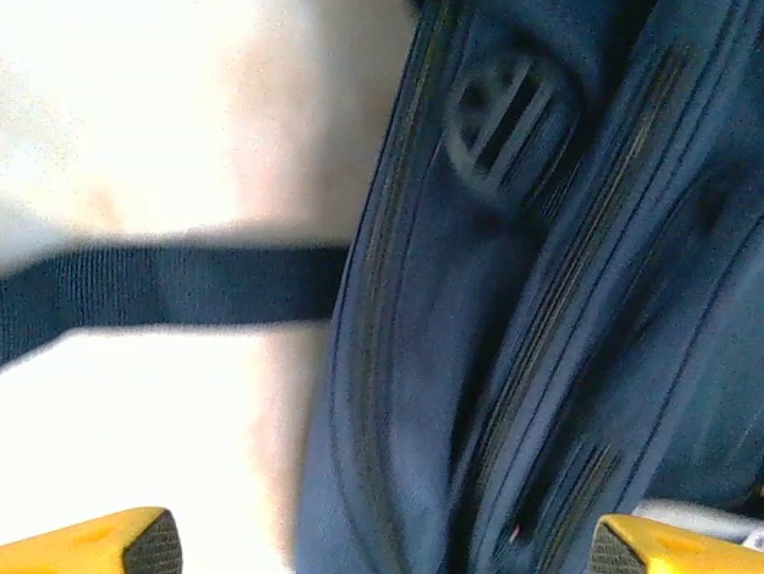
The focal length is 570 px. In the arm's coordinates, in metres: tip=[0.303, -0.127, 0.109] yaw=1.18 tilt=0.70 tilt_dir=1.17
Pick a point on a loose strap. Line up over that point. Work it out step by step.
Loose strap: at (130, 291)
Where the gripper would land: (168, 338)
Gap right in the picture ~ -0.007 m
Gap up in the picture ~ 0.015 m
Picture right, in the arm's axes = (cos(yaw), sin(yaw)) = (cos(1.18), sin(1.18)) = (0.381, 0.925)
Picture up, in the arm's axes = (-sin(yaw), cos(yaw)) = (-0.925, 0.381)
Move = gap right * picture right + gap up * picture up = -0.007 * (0.381, 0.925) + 0.015 * (-0.925, 0.381) = (-0.017, -0.001) m
Goal = tip + move = (0.303, -0.127) + (-0.017, -0.001) = (0.286, -0.128) m
Distance to move = sqrt((-0.017)**2 + (-0.001)**2) = 0.017 m
Already lined up (within 0.02 m)? 0.017 < 0.02, so yes
